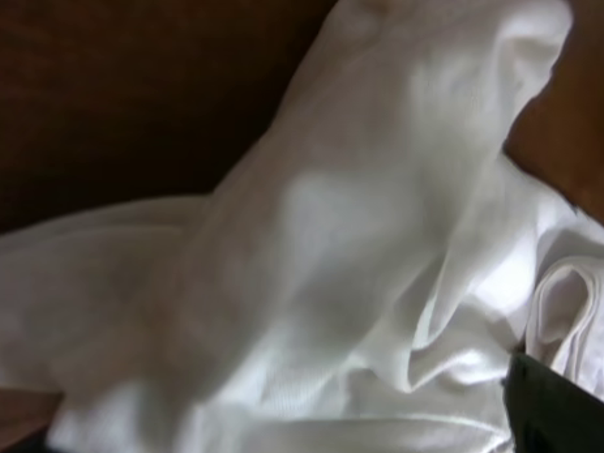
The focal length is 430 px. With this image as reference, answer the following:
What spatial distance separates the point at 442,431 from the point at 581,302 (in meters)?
0.102

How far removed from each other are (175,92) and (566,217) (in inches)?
6.61

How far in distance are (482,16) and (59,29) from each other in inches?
3.01

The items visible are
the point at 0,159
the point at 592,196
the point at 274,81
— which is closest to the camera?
the point at 0,159

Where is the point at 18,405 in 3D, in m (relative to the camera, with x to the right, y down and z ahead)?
(-0.053, 0.034, 0.084)

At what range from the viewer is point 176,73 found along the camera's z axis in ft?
0.263

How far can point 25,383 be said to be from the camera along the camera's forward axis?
3.07 inches

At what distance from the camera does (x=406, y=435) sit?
0.355 ft

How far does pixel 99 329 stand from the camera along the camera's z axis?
7.8 cm

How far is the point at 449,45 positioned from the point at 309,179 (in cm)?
3.9

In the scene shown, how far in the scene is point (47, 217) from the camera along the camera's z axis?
0.249ft

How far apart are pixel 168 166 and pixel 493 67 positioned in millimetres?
68

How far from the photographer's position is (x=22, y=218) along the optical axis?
7.4 centimetres

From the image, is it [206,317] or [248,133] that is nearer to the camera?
[206,317]

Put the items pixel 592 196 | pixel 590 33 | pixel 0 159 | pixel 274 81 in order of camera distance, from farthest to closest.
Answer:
pixel 592 196, pixel 590 33, pixel 274 81, pixel 0 159

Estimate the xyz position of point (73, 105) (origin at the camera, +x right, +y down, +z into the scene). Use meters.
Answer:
(-0.037, -0.020, 0.073)

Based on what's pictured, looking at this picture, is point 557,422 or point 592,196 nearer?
point 557,422

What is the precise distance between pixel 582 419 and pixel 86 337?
0.084 m

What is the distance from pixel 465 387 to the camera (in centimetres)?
13.0

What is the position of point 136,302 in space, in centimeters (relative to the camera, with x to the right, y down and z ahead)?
(-2.9, 1.4, 7.9)

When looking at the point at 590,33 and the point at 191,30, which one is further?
the point at 590,33

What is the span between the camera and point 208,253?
74 mm

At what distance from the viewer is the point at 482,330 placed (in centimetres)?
14.5
